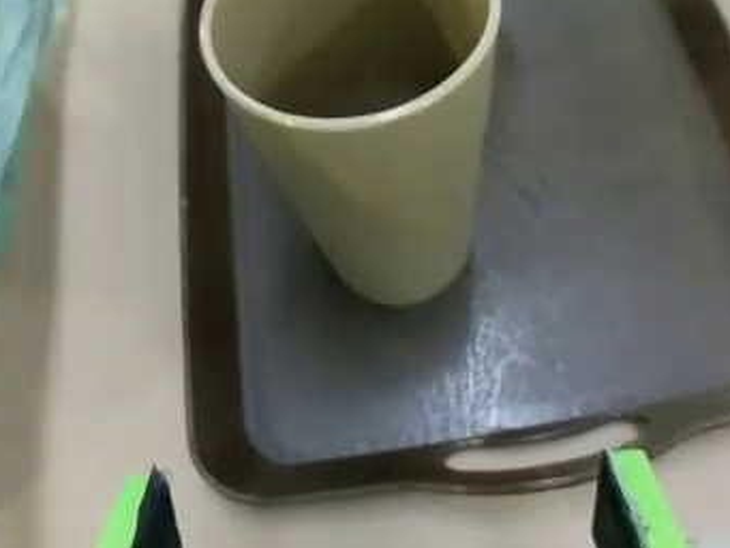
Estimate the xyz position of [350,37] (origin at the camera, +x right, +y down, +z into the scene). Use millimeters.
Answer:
(-5, -87, 279)

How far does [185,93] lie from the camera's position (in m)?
0.396

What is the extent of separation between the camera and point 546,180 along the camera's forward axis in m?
0.365

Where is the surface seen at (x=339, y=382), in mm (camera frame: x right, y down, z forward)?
(-11, 47, 337)

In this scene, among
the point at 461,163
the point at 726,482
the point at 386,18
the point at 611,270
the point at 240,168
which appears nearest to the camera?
the point at 461,163

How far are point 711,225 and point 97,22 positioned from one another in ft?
1.224

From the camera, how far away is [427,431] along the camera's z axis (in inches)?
12.66

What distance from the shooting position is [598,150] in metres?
0.368

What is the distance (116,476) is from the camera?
0.330 metres

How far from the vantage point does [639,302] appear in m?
0.334

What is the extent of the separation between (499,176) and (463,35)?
0.123 m

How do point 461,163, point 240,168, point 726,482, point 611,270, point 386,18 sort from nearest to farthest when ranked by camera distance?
point 461,163 → point 386,18 → point 726,482 → point 611,270 → point 240,168

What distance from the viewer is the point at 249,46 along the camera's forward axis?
24.5 centimetres

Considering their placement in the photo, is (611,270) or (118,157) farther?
(118,157)

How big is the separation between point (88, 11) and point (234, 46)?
0.893ft

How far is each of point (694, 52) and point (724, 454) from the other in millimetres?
211

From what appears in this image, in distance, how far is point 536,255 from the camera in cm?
35.0

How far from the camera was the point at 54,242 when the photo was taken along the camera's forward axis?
1.261ft

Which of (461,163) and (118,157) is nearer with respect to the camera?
(461,163)

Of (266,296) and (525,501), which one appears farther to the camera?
(266,296)

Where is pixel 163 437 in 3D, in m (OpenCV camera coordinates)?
(-0.089, 0.074, 0.335)

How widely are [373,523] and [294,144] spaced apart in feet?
0.566

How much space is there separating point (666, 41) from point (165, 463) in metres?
0.334
